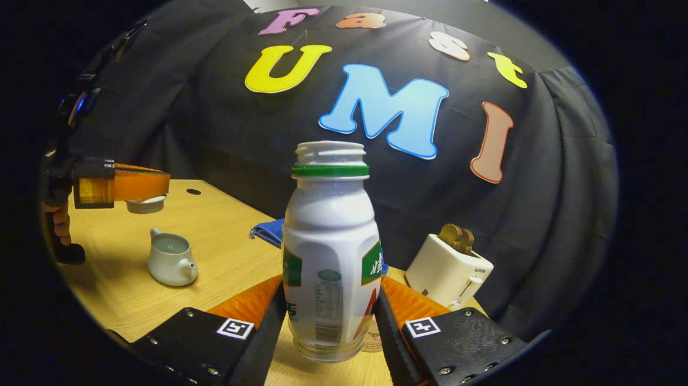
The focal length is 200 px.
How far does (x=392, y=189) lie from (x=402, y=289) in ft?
1.433

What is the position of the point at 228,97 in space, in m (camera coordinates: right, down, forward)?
(-0.459, -0.446, 0.584)

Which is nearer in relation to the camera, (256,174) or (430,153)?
(430,153)

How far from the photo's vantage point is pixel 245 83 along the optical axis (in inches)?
22.56

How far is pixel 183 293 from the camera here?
0.159m

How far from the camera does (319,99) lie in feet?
1.748

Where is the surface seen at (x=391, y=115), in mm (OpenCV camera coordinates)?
(140, -251, 496)

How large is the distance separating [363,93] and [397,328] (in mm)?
601

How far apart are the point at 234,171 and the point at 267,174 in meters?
0.151

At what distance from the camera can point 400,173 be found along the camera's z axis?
512mm

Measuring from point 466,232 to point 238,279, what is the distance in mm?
478

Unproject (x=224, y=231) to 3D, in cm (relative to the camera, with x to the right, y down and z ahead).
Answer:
(-29.3, 10.8, 40.1)

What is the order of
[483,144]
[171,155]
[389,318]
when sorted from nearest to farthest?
[389,318]
[483,144]
[171,155]

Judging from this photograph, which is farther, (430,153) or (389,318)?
(430,153)

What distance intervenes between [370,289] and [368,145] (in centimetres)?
48.4

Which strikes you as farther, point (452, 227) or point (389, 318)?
point (452, 227)

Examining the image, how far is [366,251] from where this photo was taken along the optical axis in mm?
78

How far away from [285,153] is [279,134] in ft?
0.261

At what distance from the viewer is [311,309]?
77mm

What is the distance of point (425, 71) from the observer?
1.503 ft

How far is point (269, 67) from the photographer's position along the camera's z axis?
550mm

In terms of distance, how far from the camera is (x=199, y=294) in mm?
179

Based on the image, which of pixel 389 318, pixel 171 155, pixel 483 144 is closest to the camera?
pixel 389 318
